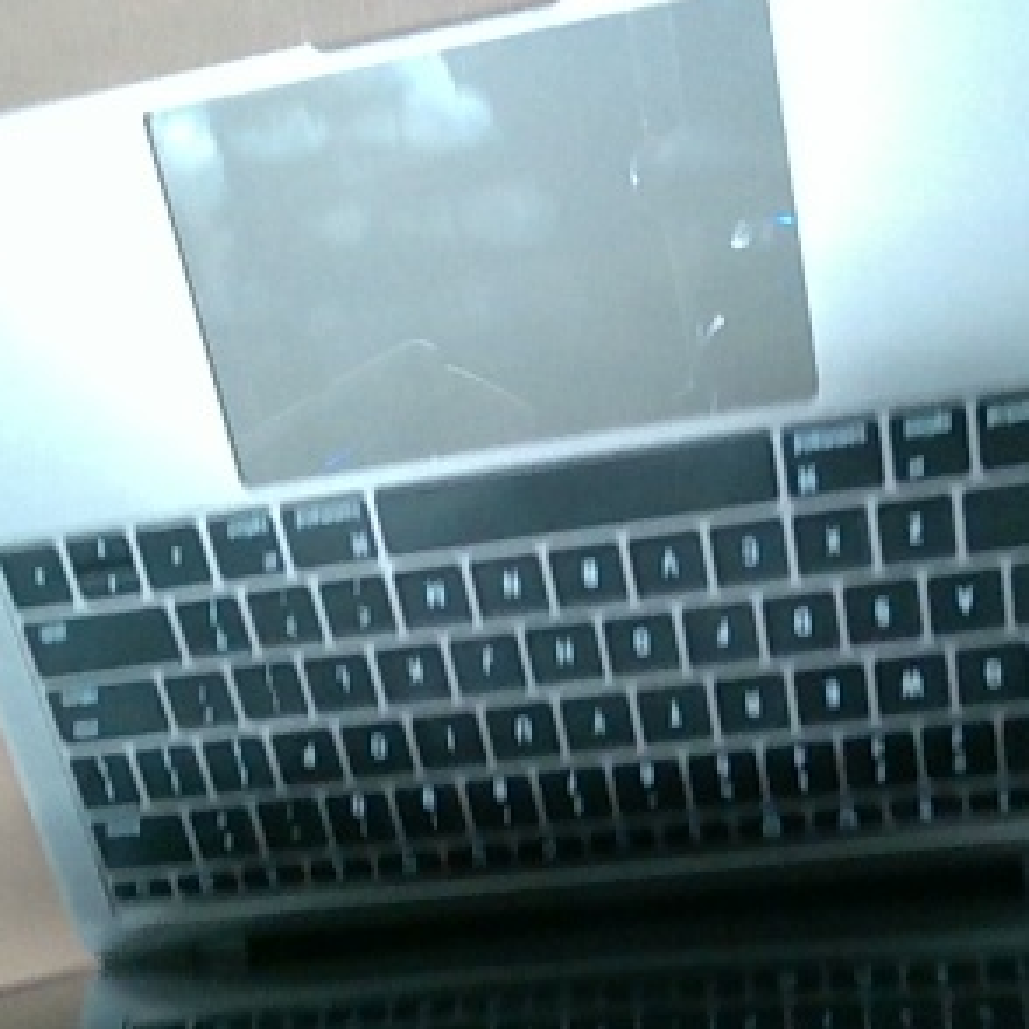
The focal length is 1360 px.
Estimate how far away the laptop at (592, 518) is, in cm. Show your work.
Real size ≈ 20.4 cm
Edge pixels: (501, 18), (660, 892)
Size in the image = √((660 − 501)² + (892 − 18)²) = 888 px
Distance = focal length × real size / size in the image = 1360 × 20.4 / 888 = 31.2 cm
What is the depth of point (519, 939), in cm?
32.2
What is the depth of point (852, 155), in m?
0.278
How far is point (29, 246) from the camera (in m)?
0.303
